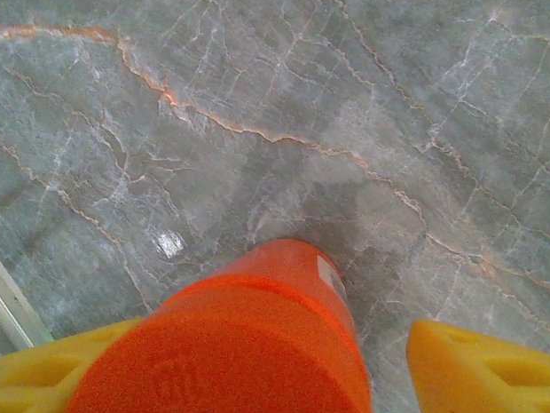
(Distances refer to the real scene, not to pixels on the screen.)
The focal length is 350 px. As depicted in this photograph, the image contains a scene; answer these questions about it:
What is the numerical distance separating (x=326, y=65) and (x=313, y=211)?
6.6cm

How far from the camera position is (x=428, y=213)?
149mm

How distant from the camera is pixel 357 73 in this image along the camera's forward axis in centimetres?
15.3

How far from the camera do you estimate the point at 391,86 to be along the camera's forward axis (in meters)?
0.151

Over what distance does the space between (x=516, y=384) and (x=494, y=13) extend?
0.147 meters

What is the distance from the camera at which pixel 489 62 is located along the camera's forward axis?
145mm

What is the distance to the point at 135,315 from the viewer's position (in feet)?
0.553

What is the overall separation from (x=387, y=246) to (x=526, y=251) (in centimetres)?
5.8

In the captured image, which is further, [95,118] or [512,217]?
[95,118]

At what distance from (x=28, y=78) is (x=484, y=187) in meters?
0.224

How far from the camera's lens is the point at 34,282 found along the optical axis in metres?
0.176

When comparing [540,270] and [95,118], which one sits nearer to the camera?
[540,270]

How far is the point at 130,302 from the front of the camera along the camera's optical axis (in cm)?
16.9

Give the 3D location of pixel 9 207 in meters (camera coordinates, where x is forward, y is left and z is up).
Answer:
(0.178, 0.136, 0.000)

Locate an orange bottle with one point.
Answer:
(250, 343)

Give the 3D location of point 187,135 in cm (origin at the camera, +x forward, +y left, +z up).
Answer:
(16.4, 4.1, 3.4)

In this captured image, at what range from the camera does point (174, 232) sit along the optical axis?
6.52 inches
